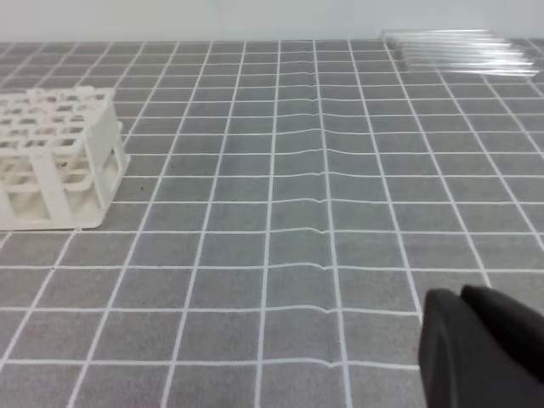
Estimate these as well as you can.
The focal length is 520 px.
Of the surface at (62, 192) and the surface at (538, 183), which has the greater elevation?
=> the surface at (62, 192)
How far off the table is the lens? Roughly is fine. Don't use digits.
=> twenty-three centimetres
